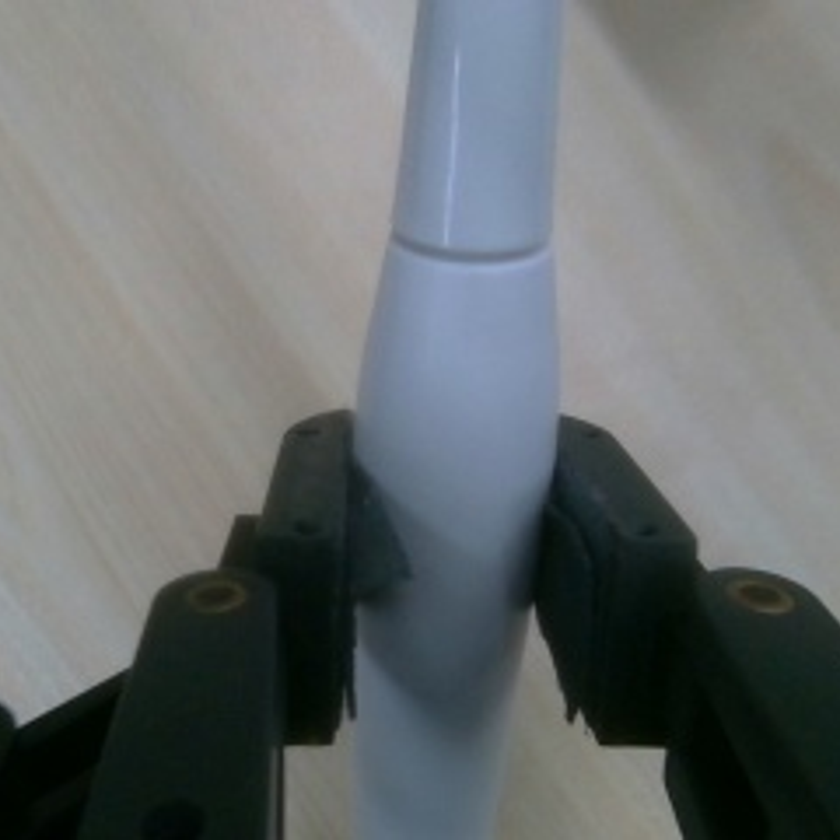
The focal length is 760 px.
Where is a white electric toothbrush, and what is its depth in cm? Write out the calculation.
Location: (456, 407)
Edge pixels: (358, 419), (554, 420)
Size in the image = √((554 - 358)² + (420 - 419)²) = 196 px
Actual size ≈ 2.2 cm
Distance = focal length · actual size / size in the image = 760 · 2.2 / 196 = 8.5 cm
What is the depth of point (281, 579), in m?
0.073
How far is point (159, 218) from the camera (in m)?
0.183
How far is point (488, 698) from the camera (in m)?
0.101
